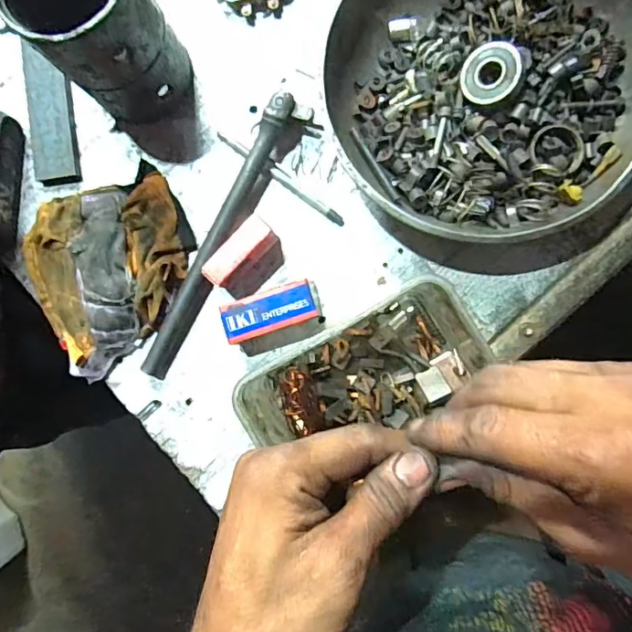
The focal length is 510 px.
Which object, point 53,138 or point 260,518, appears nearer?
point 260,518

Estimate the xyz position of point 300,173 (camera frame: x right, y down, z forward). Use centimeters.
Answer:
(-1.3, -12.2, 43.0)

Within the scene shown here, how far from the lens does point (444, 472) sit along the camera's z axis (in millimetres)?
228

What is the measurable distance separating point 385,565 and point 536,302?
0.804 ft

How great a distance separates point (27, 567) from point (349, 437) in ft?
5.144

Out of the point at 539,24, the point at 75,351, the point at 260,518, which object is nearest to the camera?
the point at 260,518

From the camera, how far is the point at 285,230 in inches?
17.13

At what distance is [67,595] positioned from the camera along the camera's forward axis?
1502mm

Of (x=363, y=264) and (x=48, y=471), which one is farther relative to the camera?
(x=48, y=471)

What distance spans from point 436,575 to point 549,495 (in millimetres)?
206

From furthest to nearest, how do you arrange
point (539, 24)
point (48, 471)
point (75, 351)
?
point (48, 471), point (75, 351), point (539, 24)

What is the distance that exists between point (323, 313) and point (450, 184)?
14.6 cm

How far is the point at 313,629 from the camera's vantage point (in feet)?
0.660

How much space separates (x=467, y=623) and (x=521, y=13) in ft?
1.449

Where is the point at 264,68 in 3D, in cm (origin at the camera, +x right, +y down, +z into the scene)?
(-4.5, -21.8, 43.9)

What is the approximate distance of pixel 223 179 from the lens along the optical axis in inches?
17.19

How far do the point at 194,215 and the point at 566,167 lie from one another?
30.4cm

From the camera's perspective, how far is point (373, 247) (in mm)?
428

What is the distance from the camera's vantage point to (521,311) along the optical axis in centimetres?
41.9

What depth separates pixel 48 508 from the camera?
4.774 feet

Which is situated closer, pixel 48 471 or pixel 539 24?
pixel 539 24

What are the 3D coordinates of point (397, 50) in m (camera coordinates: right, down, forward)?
(0.069, -0.222, 0.416)

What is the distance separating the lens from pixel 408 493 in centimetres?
22.7
